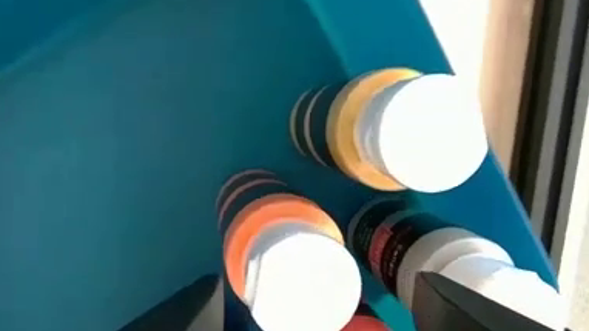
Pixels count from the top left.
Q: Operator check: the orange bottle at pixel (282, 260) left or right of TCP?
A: left
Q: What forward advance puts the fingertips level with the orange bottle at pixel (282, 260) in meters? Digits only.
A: 0.010
